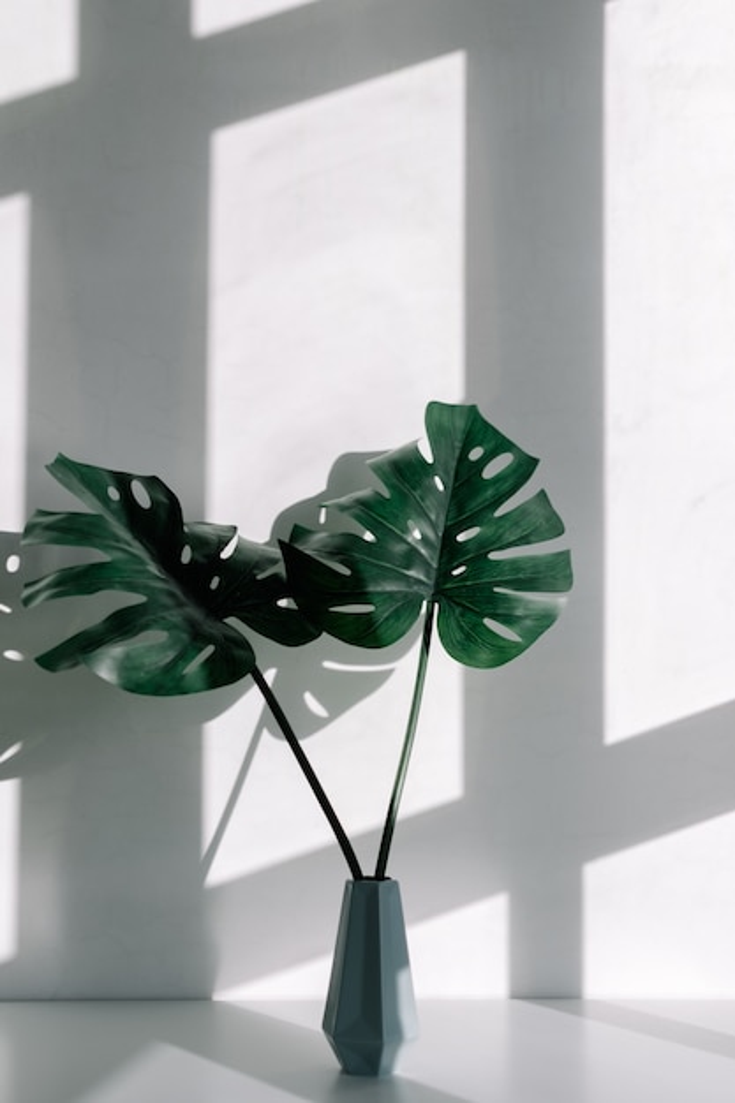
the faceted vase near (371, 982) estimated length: 0.19 m
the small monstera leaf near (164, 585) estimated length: 0.31 m
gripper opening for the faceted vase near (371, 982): 0.08 m
